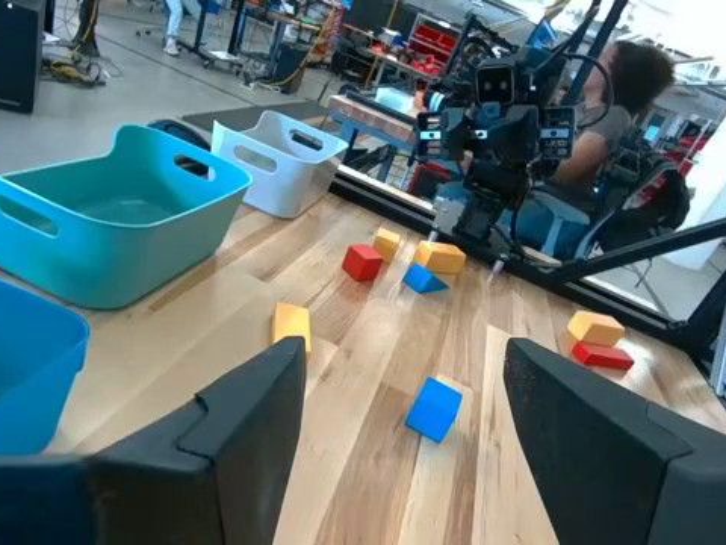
What horizontal-and-vertical displacement aligns the gripper with the blue cube at (431, 417) in cm? Roughly is fine. Digits only. Use signs: + is right and up. (+3, -16)
How far must I push the gripper forward so the fingertips line up with the blue cube at (431, 417) in cm? Roughly is fine. Digits only. 20
